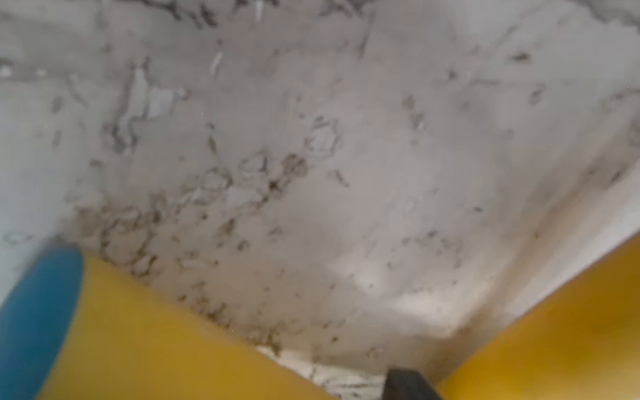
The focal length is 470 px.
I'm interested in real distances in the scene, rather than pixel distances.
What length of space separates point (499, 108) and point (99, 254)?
75 mm

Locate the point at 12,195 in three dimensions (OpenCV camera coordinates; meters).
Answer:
(-0.043, 0.000, 0.061)

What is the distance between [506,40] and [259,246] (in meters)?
0.054

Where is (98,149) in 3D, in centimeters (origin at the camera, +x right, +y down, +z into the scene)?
(-3.1, -0.7, 6.2)

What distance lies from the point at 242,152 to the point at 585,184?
87 mm

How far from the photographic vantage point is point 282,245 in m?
0.090

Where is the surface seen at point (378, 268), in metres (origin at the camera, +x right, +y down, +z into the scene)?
(0.012, 0.013, 0.108)

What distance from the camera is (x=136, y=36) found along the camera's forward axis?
0.181ft

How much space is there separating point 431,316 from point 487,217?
3.1cm

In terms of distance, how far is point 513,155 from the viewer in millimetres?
103

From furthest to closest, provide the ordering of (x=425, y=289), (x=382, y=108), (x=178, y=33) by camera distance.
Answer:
(x=425, y=289) > (x=382, y=108) > (x=178, y=33)

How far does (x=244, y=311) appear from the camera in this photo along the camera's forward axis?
0.321ft

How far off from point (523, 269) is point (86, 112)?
115 millimetres

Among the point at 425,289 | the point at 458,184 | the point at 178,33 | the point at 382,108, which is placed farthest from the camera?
the point at 425,289

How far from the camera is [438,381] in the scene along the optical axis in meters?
0.156

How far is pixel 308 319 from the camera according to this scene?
0.357ft

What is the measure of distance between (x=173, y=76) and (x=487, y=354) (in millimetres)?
89

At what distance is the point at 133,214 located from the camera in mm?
71

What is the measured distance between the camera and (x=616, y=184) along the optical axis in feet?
0.417

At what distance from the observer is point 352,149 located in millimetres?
83

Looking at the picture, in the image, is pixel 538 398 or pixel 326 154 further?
pixel 538 398

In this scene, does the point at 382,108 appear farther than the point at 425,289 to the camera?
No

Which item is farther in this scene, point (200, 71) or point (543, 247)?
point (543, 247)
